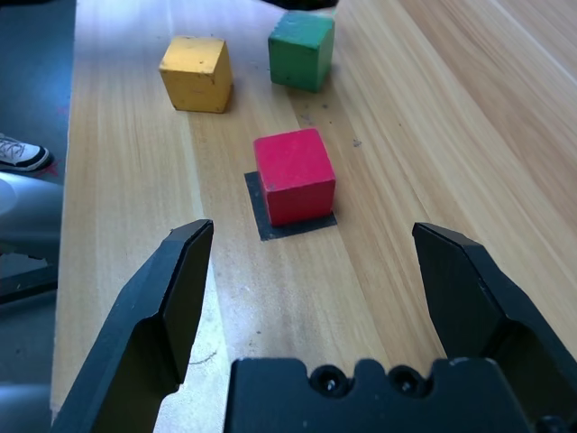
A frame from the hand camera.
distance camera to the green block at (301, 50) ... 253mm
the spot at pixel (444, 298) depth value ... 107mm
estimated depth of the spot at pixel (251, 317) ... 195mm
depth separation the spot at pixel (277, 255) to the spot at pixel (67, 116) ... 1163mm
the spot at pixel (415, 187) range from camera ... 234mm
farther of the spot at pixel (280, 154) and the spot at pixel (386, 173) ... the spot at pixel (386, 173)
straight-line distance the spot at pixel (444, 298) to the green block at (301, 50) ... 208mm
